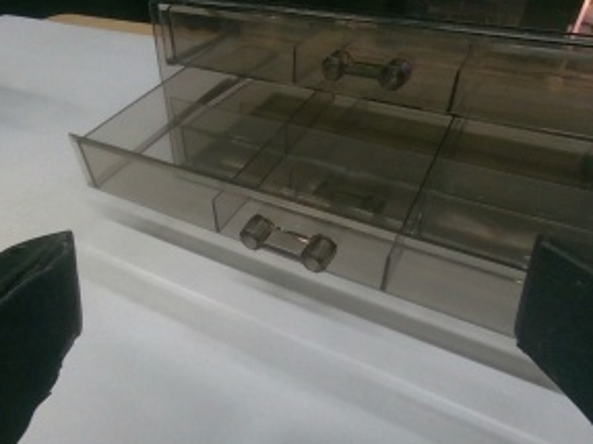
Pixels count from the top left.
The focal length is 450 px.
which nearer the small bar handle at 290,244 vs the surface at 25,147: the small bar handle at 290,244
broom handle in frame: no
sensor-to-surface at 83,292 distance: 20.4 cm
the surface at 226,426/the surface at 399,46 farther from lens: the surface at 399,46
